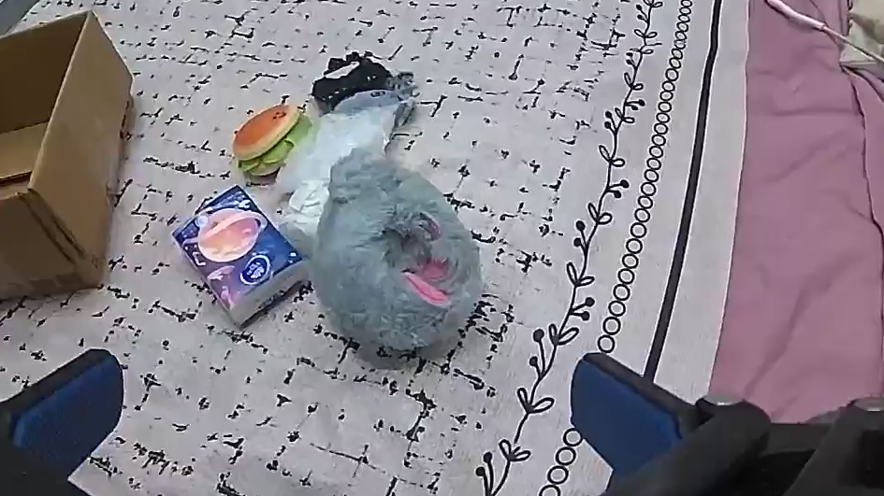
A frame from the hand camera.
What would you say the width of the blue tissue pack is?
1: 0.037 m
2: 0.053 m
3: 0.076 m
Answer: 2
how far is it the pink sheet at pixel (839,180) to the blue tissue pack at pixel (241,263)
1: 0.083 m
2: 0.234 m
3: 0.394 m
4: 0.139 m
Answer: 3
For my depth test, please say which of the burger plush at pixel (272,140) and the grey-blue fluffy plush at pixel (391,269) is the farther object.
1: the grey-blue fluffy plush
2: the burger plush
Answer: 2
